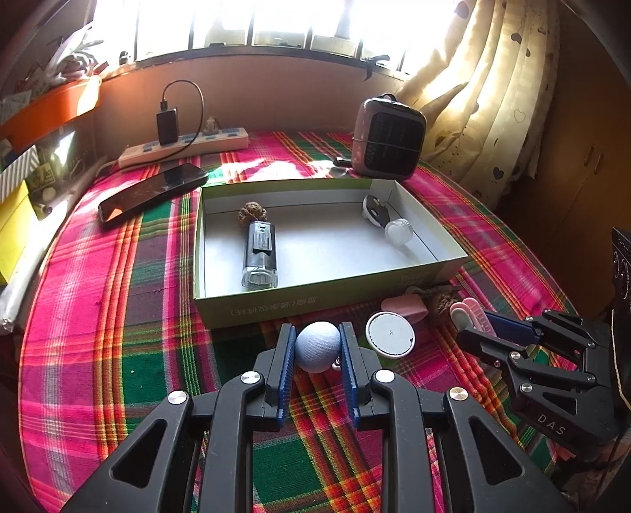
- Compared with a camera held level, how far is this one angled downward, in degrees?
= 43
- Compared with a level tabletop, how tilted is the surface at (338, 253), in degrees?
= 1
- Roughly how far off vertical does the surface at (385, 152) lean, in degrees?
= 4
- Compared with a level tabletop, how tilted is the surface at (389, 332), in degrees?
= 1
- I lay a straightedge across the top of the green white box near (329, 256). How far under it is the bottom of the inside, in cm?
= 3.5
